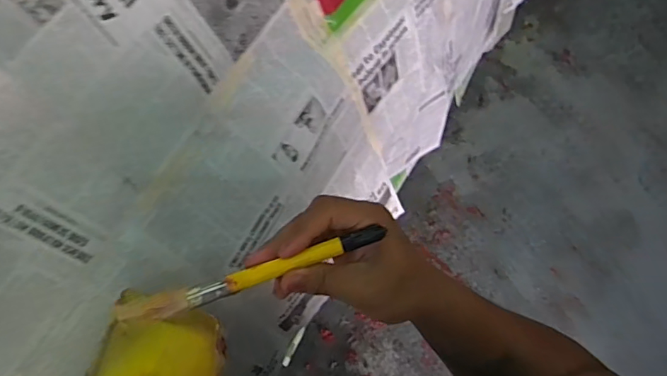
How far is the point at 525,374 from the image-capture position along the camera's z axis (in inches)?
16.75

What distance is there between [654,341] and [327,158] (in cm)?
144.6

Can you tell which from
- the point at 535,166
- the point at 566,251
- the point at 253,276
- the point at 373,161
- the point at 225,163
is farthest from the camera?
the point at 535,166

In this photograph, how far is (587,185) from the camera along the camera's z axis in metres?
1.782

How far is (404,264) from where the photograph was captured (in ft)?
1.202

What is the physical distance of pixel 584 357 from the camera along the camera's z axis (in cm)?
45.7

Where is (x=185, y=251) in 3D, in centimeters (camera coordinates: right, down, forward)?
(-15.1, 6.4, 50.9)

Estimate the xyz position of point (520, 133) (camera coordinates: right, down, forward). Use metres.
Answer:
(0.707, -0.207, 1.864)

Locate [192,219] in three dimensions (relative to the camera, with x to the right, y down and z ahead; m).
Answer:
(-0.145, 0.032, 0.512)

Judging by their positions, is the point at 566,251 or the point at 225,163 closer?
the point at 225,163

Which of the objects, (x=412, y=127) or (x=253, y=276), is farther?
(x=412, y=127)

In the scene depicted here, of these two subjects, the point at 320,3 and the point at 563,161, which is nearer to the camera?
the point at 320,3

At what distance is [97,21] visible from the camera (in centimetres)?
40.0

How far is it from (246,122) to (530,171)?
4.915 feet

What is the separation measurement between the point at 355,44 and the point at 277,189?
0.222m

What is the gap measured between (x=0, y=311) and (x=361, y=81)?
47.6 centimetres

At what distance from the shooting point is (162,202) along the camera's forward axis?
482 mm

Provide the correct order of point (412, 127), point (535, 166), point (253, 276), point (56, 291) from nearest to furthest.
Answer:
1. point (253, 276)
2. point (56, 291)
3. point (412, 127)
4. point (535, 166)

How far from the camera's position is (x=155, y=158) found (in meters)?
0.468

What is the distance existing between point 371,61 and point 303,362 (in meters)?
1.076

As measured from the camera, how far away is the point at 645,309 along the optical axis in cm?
163.1

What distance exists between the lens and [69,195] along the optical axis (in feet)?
1.374

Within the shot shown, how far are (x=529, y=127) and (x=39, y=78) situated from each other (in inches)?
70.78
